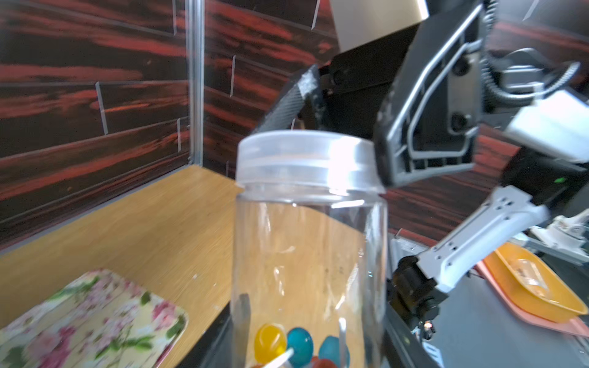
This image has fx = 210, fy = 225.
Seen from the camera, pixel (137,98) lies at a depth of 52.6 cm.
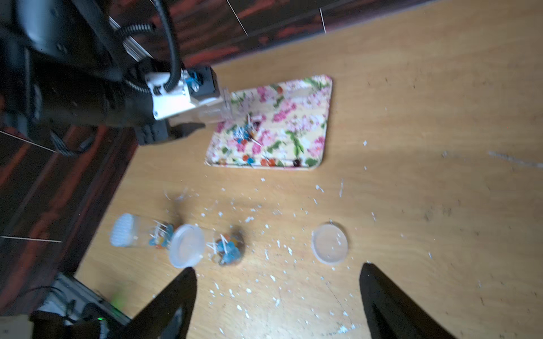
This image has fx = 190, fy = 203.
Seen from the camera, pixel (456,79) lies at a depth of 31.2 cm.
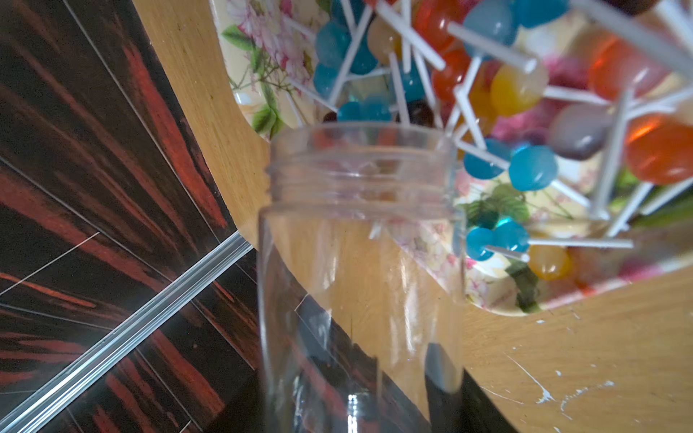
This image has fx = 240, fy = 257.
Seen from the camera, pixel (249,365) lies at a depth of 49.2 cm.
